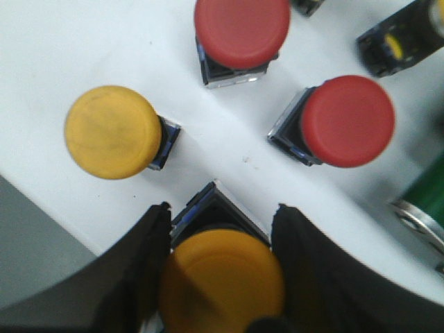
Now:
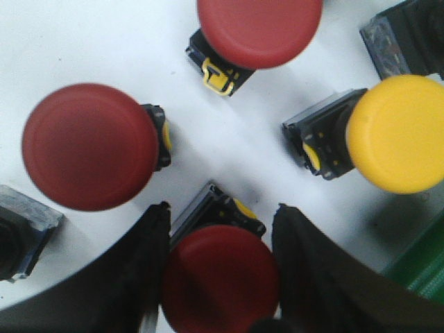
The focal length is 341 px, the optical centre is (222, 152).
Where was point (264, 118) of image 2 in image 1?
[337, 36]
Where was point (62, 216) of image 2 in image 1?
[178, 127]
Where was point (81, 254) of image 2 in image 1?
[194, 159]
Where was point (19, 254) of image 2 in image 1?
[163, 139]
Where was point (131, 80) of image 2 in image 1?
hidden
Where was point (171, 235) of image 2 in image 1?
on the gripper
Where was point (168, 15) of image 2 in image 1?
out of view
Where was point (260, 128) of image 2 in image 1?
[334, 45]
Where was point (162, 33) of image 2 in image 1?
out of view
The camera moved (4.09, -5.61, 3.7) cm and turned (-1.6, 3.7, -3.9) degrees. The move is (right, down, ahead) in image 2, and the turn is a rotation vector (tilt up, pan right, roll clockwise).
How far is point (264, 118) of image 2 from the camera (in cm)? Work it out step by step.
In image 1: (337, 36)
Lens distortion: small
Without the rotation = (337, 36) rotated by (1.6, -3.7, 3.9) degrees = (322, 35)
Disparity in y = 35 − 118 = -83 px
Pixels from centre = 35 − 152 = -117 px
Depth = (focal length × move down − pixels from centre × move ahead) / disparity = (341 × (-5.61) − (-117) × 3.7) / (-83) = (-1913.01 − (-432.9)) / (-83) = -1480.11 / (-83) = 17.8 cm
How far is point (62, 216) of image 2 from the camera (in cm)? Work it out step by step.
In image 1: (178, 127)
Lens distortion: small
Without the rotation = (178, 127) rotated by (1.6, -3.7, 3.9) degrees = (157, 113)
Disparity in y = 113 − 216 = -103 px
Pixels from centre = 113 − 152 = -39 px
Depth = (focal length × move down − pixels from centre × move ahead) / disparity = (341 × (-5.61) − (-39) × 3.7) / (-103) = (-1913.01 − (-144.3)) / (-103) = -1768.71 / (-103) = 17.2 cm
